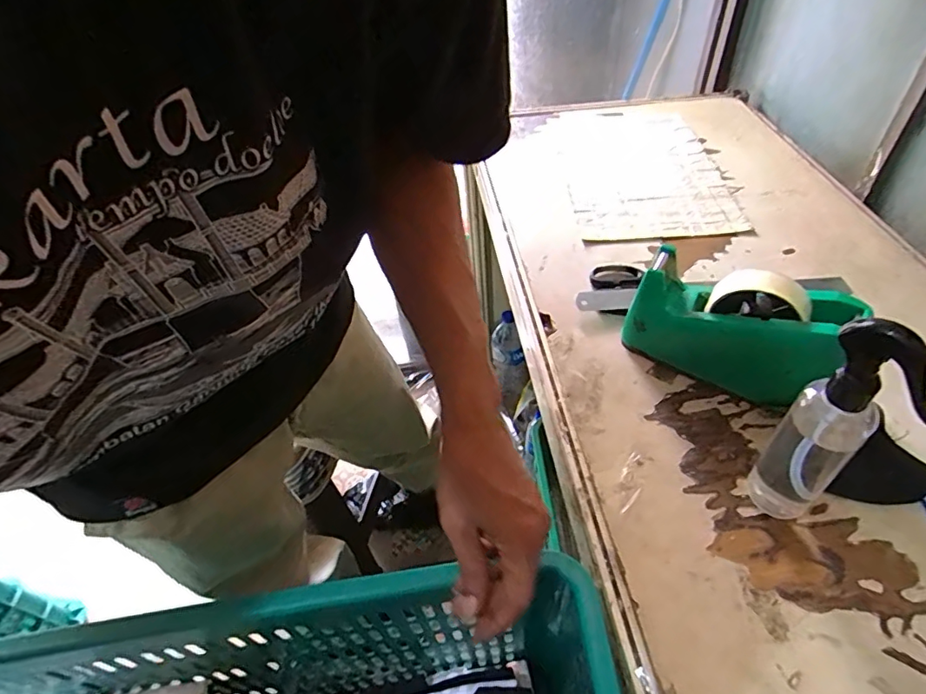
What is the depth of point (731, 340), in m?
0.456
